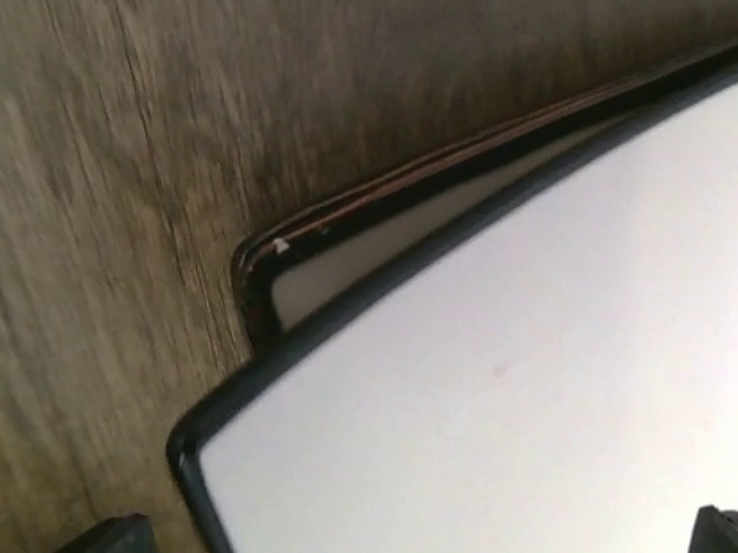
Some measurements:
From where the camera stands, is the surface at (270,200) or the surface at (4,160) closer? Between the surface at (270,200) and the surface at (4,160), the one that comes first in depth is the surface at (4,160).
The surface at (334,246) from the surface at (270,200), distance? A straight line from the surface at (334,246) to the surface at (270,200) would be 31 mm long.
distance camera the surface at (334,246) The range from the camera to the surface at (334,246) is 126 mm.
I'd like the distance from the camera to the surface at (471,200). The z-distance from the camera to the surface at (471,200) is 137 mm.
